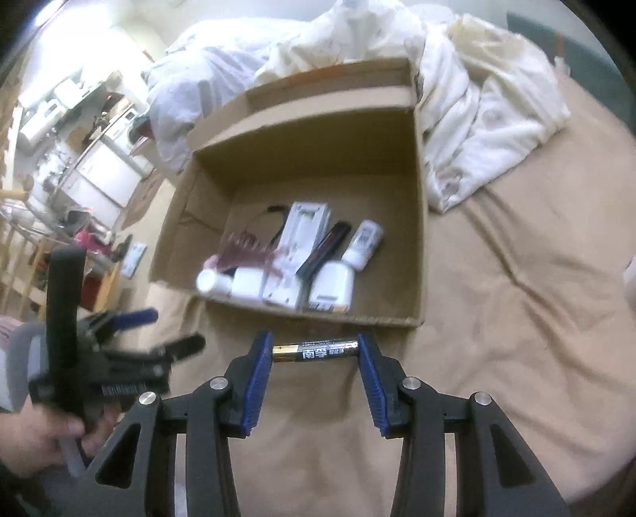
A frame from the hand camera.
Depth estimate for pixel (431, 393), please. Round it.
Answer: 0.07 meters
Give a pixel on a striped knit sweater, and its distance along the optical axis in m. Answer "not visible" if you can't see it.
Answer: not visible
